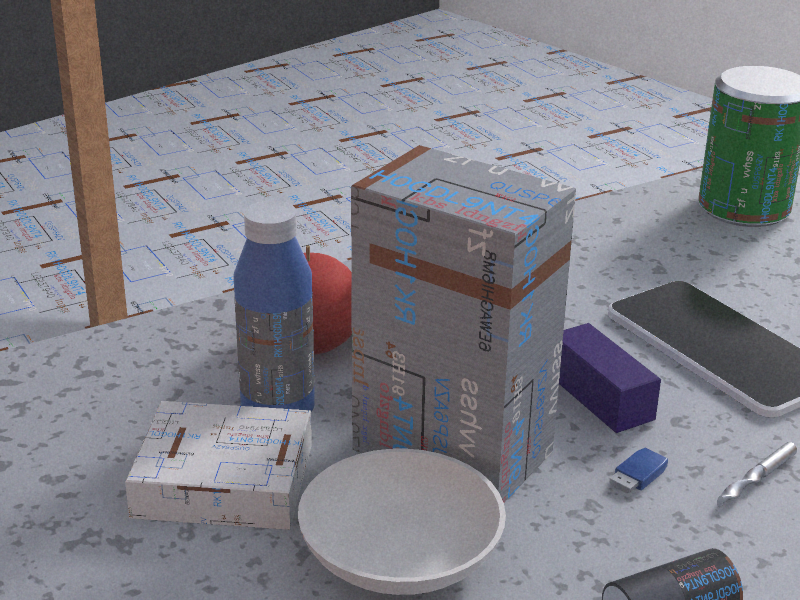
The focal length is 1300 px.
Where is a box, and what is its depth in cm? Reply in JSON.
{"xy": [459, 311], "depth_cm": 67.7}
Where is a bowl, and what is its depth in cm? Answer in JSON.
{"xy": [401, 520], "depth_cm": 70.8}
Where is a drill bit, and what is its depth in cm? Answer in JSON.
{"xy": [758, 472], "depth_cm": 74.7}
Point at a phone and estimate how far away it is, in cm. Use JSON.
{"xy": [716, 345], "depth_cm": 86.2}
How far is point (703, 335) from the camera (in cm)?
87.2
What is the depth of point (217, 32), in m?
3.835
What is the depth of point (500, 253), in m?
0.646
